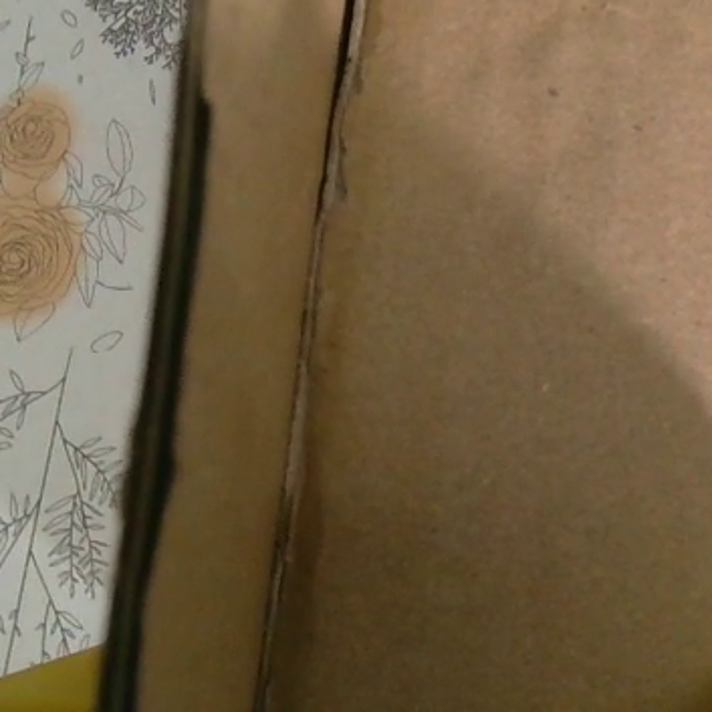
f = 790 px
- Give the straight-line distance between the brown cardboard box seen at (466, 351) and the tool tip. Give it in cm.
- 4.1 cm.
